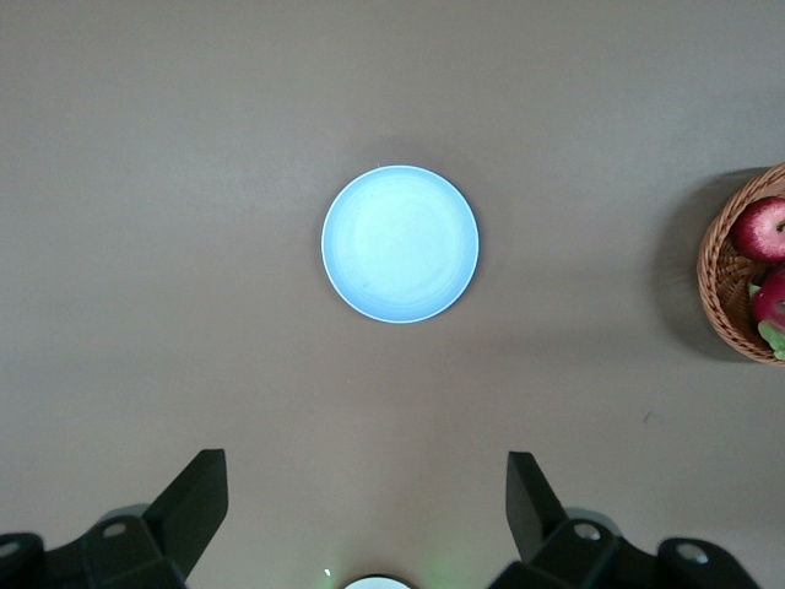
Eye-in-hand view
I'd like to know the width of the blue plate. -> ~19.9 centimetres
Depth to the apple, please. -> ~51.7 centimetres
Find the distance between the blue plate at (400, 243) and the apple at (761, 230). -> ~40.8 centimetres
